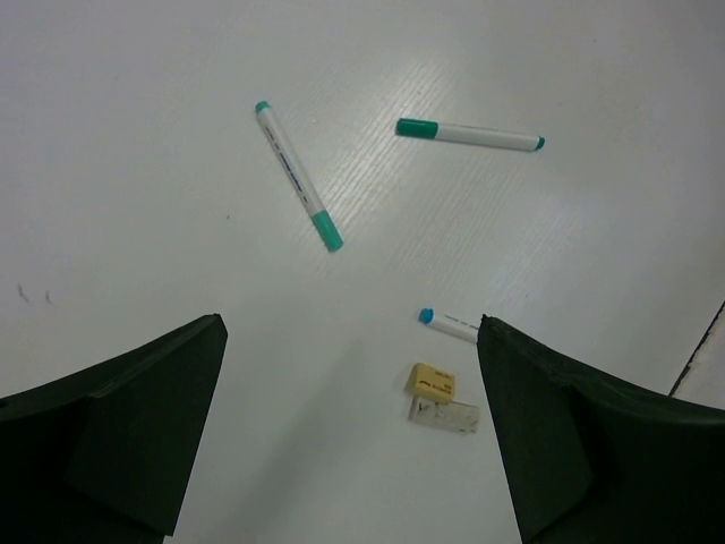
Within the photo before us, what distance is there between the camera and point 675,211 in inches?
15.42

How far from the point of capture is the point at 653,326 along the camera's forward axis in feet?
1.273

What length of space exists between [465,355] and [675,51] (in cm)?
33.0

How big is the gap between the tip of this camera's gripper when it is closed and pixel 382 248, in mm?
205

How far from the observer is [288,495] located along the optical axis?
13.31 inches

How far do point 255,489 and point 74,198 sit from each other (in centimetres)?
25.1

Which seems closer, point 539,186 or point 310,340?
point 310,340

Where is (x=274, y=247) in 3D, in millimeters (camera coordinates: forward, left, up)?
(337, 70, 19)

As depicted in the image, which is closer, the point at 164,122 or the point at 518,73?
the point at 164,122

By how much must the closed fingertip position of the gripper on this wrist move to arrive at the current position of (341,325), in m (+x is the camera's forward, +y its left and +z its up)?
(0.196, 0.013, -0.023)

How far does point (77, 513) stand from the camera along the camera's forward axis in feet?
0.252

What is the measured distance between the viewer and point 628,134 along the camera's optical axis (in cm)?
38.4

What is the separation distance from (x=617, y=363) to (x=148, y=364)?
39.3 cm

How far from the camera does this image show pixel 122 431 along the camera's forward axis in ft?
0.294

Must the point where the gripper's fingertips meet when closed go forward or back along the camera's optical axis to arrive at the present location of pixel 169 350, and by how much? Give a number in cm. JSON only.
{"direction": "back", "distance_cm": 3.9}

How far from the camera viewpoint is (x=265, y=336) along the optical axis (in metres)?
0.336

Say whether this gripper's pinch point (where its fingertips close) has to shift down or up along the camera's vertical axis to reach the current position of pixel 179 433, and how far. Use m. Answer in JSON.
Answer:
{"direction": "down", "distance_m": 0.024}

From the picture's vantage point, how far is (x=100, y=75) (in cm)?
31.7

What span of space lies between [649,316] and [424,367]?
212 mm

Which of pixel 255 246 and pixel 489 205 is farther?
pixel 489 205

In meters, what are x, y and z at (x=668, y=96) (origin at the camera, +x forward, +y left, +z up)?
(0.391, -0.269, 0.156)

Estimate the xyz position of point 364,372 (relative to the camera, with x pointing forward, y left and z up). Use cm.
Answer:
(34.8, 0.2, -7.8)

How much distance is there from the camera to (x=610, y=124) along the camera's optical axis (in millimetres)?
381

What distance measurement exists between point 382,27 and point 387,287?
206 mm

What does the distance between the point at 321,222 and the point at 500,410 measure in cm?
23.5
